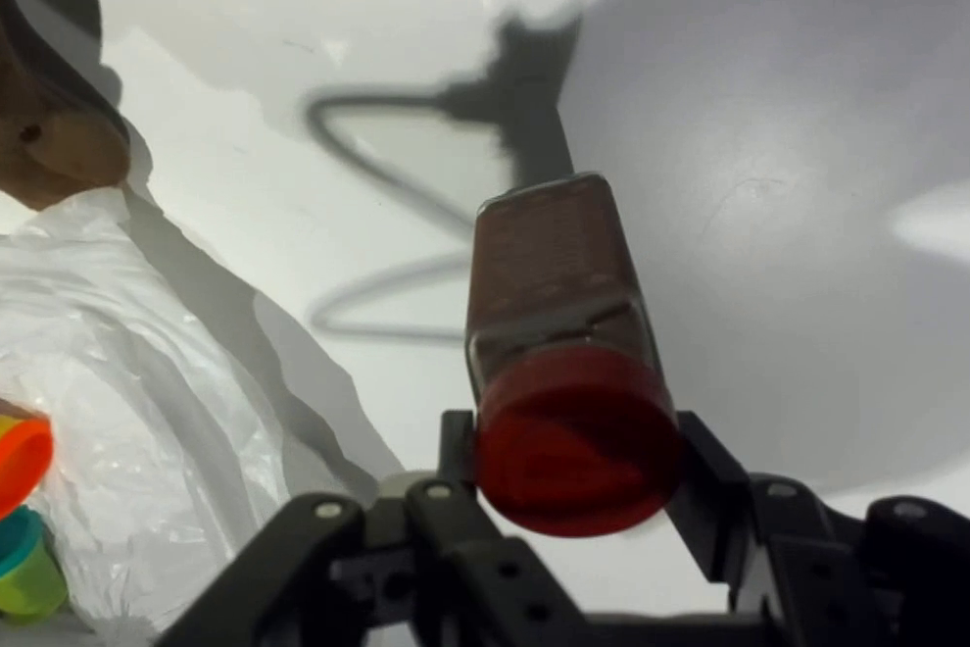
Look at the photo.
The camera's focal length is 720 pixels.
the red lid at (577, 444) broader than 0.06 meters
No.

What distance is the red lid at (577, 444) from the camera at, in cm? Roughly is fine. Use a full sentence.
The depth of the red lid at (577, 444) is 15 centimeters.

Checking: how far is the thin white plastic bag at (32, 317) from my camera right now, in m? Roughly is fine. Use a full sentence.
The z-distance from the camera to the thin white plastic bag at (32, 317) is 0.28 meters.

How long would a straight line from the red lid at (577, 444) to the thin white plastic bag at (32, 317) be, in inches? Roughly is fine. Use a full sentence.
distance from the red lid at (577, 444) to the thin white plastic bag at (32, 317) is roughly 9 inches

